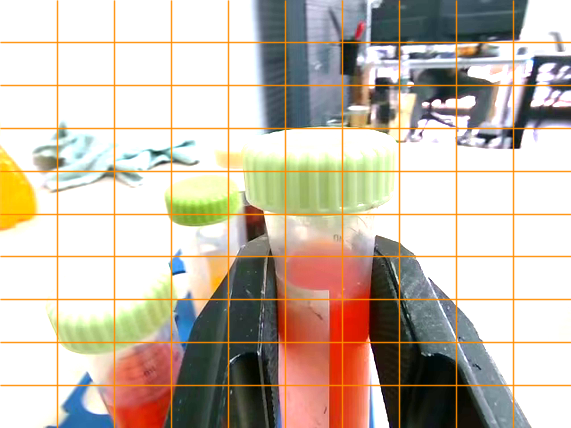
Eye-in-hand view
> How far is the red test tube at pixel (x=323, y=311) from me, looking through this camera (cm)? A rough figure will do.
8 cm
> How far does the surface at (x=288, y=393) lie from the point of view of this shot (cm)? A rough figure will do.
9 cm
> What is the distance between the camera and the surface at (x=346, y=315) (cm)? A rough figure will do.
8 cm
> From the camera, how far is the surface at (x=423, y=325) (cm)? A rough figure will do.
6 cm
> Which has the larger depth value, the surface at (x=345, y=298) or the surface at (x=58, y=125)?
the surface at (x=58, y=125)
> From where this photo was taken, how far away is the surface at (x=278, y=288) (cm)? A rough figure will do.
8 cm
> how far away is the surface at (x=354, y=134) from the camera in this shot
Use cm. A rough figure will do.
8 cm
